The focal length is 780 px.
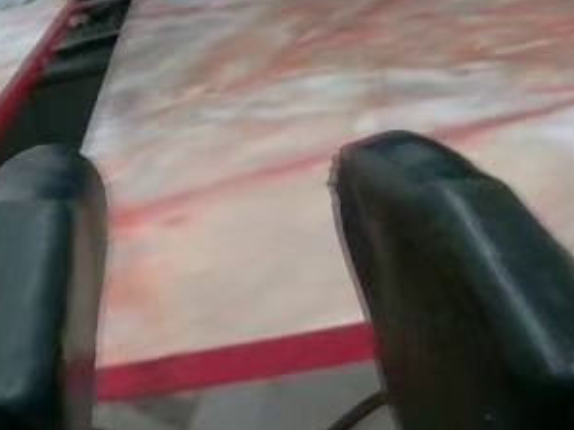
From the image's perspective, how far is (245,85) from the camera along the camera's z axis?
54.3 centimetres

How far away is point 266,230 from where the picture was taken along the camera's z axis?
0.344 metres

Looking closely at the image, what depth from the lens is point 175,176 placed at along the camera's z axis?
16.56 inches

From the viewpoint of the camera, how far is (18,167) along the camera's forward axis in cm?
8.3

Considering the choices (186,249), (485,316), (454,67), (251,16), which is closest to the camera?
(485,316)

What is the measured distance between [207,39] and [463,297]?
24.90 inches

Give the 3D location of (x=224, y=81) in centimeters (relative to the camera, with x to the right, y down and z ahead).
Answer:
(-4.6, -9.8, 56.0)

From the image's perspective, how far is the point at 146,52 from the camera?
67.8 centimetres

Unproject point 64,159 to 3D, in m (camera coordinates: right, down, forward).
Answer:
(-0.026, -0.006, 0.085)

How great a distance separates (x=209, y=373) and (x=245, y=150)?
0.194m

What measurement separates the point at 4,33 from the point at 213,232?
2.090 feet

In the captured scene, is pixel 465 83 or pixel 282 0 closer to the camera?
pixel 465 83

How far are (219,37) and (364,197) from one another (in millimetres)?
606

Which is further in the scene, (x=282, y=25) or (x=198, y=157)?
(x=282, y=25)

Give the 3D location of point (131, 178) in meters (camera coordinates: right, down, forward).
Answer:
(-0.089, -0.021, 0.429)

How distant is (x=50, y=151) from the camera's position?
0.087 meters

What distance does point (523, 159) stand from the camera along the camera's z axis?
0.361 m

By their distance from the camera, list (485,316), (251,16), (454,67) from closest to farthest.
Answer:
(485,316), (454,67), (251,16)

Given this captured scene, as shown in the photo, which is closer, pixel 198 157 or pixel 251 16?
pixel 198 157

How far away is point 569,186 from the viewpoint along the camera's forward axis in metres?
0.332

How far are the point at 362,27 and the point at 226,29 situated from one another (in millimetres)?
140

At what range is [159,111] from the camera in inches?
20.74

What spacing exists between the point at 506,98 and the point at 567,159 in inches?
3.28
